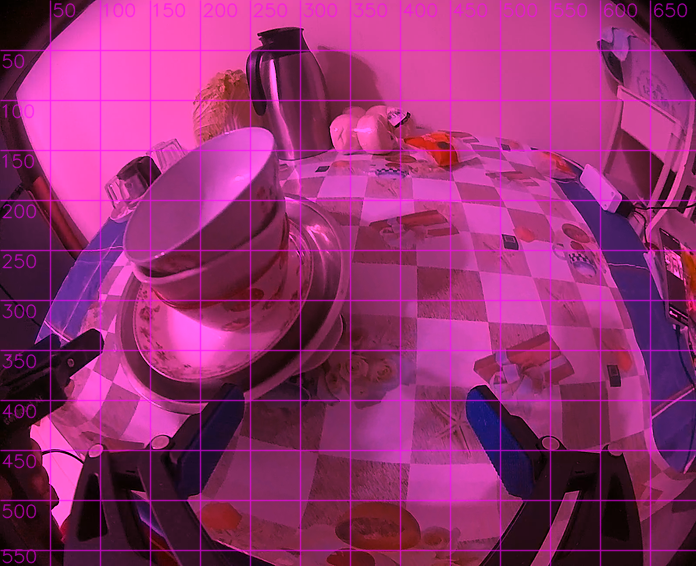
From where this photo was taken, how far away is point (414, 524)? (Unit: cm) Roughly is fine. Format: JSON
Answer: {"estimate_cm": 13}
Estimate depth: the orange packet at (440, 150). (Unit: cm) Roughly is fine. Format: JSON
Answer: {"estimate_cm": 35}
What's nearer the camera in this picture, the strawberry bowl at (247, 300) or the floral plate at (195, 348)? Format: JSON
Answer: {"estimate": "strawberry bowl"}
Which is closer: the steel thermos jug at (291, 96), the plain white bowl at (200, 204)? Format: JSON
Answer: {"estimate": "plain white bowl"}
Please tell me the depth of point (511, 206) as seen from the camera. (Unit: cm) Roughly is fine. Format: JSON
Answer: {"estimate_cm": 31}
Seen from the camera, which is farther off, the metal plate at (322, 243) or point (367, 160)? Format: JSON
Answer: {"estimate": "point (367, 160)"}
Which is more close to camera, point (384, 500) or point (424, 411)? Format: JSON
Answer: {"estimate": "point (384, 500)"}
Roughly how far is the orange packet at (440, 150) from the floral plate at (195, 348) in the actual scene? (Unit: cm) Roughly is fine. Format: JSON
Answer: {"estimate_cm": 42}
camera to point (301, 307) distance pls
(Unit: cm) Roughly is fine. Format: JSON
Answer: {"estimate_cm": 18}
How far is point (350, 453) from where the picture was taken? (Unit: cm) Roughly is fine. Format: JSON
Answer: {"estimate_cm": 17}
